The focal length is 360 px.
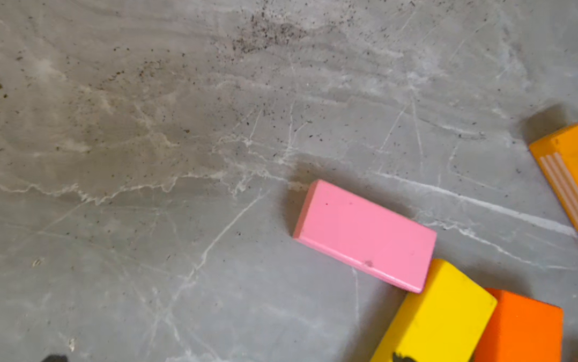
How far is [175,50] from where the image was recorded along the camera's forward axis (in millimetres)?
188

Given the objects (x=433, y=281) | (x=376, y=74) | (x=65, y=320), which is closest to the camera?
(x=65, y=320)

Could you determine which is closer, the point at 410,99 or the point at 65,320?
the point at 65,320

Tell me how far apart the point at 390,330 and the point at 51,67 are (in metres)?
0.21

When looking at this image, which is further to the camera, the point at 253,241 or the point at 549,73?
the point at 549,73

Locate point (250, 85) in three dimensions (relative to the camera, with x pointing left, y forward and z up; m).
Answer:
(0.022, 0.193, 0.048)

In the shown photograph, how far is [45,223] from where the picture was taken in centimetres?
15.7

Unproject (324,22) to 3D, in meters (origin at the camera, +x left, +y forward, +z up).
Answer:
(-0.018, 0.210, 0.084)

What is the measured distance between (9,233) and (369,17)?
0.22 meters

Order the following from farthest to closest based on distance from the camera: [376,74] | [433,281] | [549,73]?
[549,73] > [376,74] > [433,281]

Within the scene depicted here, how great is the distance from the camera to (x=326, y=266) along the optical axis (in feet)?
0.61

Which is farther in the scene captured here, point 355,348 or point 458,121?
point 458,121

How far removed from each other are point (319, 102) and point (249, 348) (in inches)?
4.81

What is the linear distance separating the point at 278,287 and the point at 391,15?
0.514ft

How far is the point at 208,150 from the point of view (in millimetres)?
182

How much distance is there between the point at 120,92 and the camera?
17.7 cm

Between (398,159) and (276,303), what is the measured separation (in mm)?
96

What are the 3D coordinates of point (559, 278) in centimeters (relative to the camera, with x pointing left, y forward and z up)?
(-13.5, 21.4, -4.6)

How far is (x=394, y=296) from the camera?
0.19m

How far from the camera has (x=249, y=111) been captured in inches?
7.51

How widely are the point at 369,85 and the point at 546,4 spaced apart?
4.86 inches

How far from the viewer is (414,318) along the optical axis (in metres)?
0.18

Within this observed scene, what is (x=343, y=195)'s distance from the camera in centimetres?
17.8
